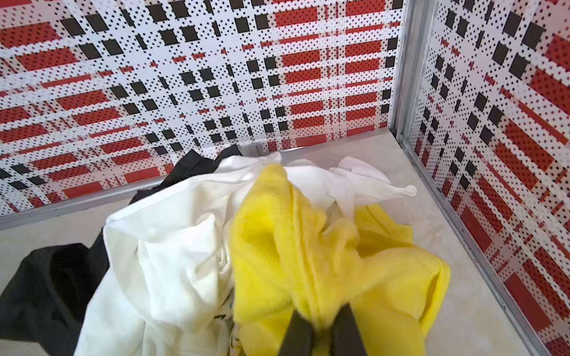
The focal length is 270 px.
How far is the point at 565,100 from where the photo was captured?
0.226m

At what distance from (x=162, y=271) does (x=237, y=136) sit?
1.277 ft

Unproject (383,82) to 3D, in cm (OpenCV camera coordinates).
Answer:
(20.4, -18.3, 51.6)

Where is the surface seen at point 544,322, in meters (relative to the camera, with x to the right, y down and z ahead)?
(0.347, 0.181, 0.324)

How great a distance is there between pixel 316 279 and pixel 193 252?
0.168 meters

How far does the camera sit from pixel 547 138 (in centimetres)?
25.6

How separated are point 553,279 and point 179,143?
2.098ft

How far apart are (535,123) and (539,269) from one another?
0.180m

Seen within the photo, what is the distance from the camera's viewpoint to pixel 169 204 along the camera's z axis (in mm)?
238

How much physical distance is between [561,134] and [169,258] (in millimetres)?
389

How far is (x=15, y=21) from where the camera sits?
0.391 meters

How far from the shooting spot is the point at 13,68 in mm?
436

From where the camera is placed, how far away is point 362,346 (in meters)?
0.064

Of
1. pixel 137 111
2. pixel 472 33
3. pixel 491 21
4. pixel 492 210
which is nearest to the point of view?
pixel 491 21

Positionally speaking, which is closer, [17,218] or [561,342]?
[561,342]

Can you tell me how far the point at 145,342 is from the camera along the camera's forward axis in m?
0.230

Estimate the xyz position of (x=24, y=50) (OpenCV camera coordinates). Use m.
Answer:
(-0.352, -0.167, 0.419)

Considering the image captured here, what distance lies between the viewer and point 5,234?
569 millimetres

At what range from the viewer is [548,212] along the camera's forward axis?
0.278m

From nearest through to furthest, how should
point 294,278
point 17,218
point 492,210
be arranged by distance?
point 294,278, point 492,210, point 17,218

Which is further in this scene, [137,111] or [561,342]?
[137,111]

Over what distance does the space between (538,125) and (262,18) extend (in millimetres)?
398

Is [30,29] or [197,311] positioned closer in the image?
[197,311]
